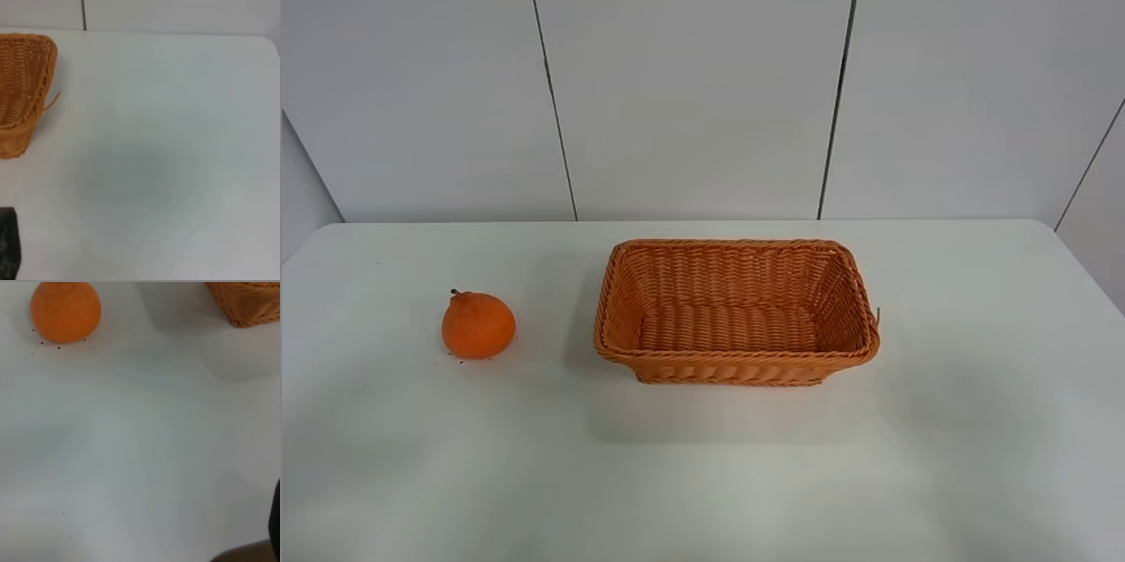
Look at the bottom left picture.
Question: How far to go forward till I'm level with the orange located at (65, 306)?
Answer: 33.4 cm.

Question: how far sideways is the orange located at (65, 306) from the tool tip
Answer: 6.0 cm to the left.

